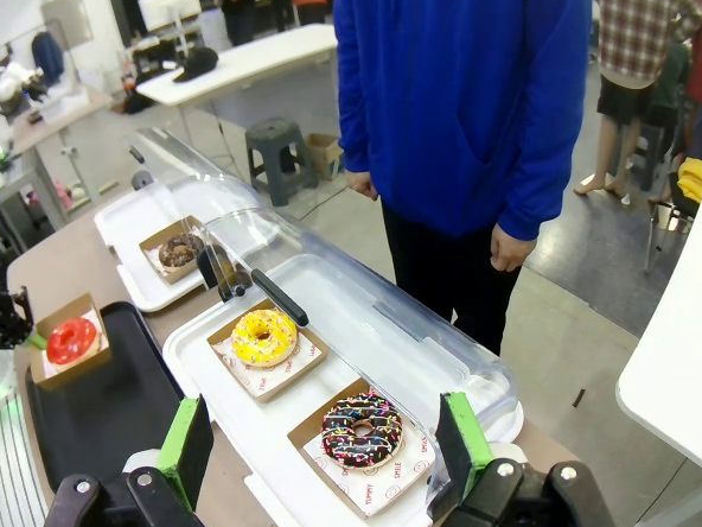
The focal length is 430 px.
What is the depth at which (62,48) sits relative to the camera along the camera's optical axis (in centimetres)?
395.1

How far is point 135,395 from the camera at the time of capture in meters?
0.58

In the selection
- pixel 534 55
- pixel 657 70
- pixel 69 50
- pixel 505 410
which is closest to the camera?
pixel 505 410

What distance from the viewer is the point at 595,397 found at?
4.229 feet

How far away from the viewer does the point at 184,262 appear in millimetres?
762

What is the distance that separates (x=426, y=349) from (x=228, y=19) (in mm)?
4919

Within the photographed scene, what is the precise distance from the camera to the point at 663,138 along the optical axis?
213.6 centimetres

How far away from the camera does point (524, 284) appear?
5.690 feet

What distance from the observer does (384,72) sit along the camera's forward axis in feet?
2.14

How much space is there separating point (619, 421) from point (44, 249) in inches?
72.09

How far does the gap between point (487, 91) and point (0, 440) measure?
1.12 meters

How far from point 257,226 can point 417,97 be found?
1.023 ft

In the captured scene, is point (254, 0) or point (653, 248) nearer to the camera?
point (653, 248)

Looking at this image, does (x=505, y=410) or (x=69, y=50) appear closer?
(x=505, y=410)

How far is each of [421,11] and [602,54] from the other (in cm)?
174.3

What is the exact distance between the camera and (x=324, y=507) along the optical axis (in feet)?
1.40

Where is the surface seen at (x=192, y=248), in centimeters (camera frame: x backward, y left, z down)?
(-77.2, 29.8, -2.8)

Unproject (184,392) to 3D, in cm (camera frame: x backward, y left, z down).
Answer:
(-55.0, 23.2, 17.9)

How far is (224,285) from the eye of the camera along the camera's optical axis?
0.65 metres

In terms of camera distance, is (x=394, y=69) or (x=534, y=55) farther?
(x=394, y=69)

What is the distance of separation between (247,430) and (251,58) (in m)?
2.00

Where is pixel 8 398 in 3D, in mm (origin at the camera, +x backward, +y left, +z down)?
(-727, 786, 306)

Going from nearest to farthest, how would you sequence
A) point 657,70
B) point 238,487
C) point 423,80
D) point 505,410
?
point 505,410 < point 238,487 < point 423,80 < point 657,70
